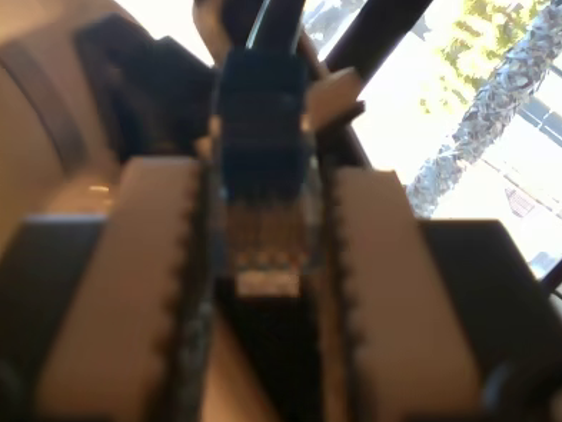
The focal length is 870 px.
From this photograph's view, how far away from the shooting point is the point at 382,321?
8.9 cm

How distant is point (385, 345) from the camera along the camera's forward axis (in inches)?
3.43

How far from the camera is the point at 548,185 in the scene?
250.7cm

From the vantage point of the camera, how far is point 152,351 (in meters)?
0.083

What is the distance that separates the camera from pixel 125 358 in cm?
8.2

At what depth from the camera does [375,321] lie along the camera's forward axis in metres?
0.089

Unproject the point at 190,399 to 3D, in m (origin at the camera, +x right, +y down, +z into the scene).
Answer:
(-0.008, 0.017, 0.078)

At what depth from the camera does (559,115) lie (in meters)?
2.522

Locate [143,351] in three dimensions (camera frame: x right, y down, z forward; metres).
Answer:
(-0.013, 0.013, 0.083)

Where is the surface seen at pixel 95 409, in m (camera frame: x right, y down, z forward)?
(-0.016, 0.017, 0.077)

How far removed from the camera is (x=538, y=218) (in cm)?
251.8

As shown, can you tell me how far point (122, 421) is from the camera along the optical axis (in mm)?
76
